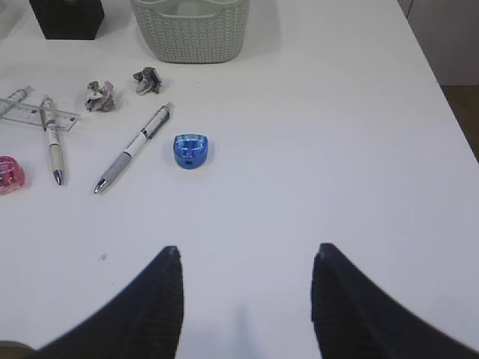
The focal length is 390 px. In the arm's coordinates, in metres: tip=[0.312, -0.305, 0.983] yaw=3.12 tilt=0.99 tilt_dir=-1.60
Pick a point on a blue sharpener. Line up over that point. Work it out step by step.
Blue sharpener: pixel (190, 146)
Spot straight below the gripper: (238, 355)
Gap right in the image ≈ -0.053 m
Gap up in the image ≈ 0.212 m
Image right, in the arm's axes = (cos(yaw), sin(yaw)) = (cos(3.12), sin(3.12)) = (-1.000, 0.022)
Image up, in the arm's axes = (-sin(yaw), cos(yaw)) = (-0.022, -1.000)
Move = gap right × image right + gap up × image up = -0.053 × (-1.000, 0.022) + 0.212 × (-0.022, -1.000) = (0.048, -0.213) m
New position = tip + move = (0.312, -0.305) + (0.048, -0.213) = (0.360, -0.518) m
Length of the move = √(0.048² + (-0.213)²) = 0.218 m
Lined up before moving (within 0.02 m)? 0.218 ≥ 0.02, so no
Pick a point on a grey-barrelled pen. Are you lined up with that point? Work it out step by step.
Grey-barrelled pen: pixel (162, 114)
Spot straight below the gripper: (238, 355)
Gap right in the image ≈ -0.090 m
Gap up in the image ≈ 0.267 m
Image right, in the arm's axes = (cos(yaw), sin(yaw)) = (cos(3.12), sin(3.12)) = (-1.000, 0.022)
Image up, in the arm's axes = (-sin(yaw), cos(yaw)) = (-0.022, -1.000)
Move = gap right × image right + gap up × image up = -0.090 × (-1.000, 0.022) + 0.267 × (-0.022, -1.000) = (0.084, -0.269) m
New position = tip + move = (0.312, -0.305) + (0.084, -0.269) = (0.396, -0.574) m
Length of the move = √(0.084² + (-0.269)²) = 0.282 m
Lined up (within 0.02 m)? 0.282 ≥ 0.02, so no
